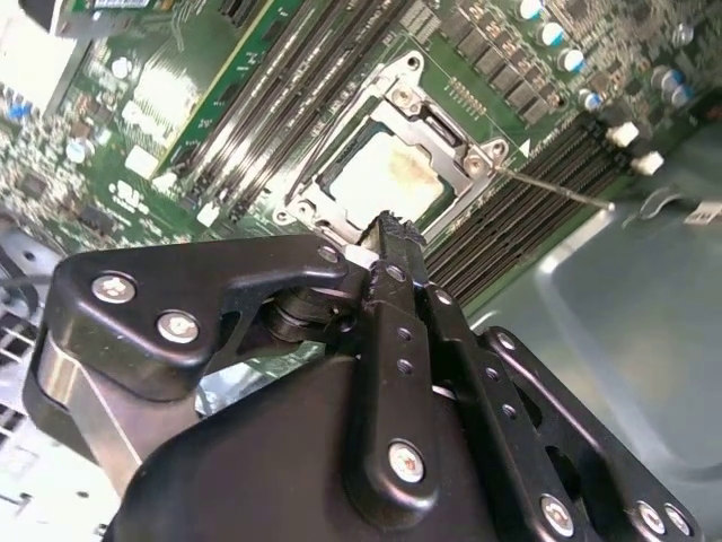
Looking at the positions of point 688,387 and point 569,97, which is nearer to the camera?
point 688,387

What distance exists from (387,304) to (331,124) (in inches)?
4.95

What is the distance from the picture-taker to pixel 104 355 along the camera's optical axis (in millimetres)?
65

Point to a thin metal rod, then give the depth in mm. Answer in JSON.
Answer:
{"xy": [558, 188], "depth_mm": 216}

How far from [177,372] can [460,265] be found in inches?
7.56

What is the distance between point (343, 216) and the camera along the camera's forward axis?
218 mm

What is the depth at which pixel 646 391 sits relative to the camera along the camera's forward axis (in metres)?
0.158

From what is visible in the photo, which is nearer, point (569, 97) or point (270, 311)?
point (270, 311)

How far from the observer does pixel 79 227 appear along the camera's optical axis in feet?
0.749

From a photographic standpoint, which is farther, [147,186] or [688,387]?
[147,186]

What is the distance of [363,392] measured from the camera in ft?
0.242

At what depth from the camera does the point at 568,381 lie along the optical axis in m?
0.184

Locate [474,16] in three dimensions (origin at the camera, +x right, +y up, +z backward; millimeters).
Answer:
(47, 102, -179)

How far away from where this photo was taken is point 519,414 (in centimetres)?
8.5

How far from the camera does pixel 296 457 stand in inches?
2.48

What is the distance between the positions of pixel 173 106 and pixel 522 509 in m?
0.202

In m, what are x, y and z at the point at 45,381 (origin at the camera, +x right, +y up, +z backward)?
(-0.051, -0.018, -0.072)

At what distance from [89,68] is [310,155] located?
0.100m
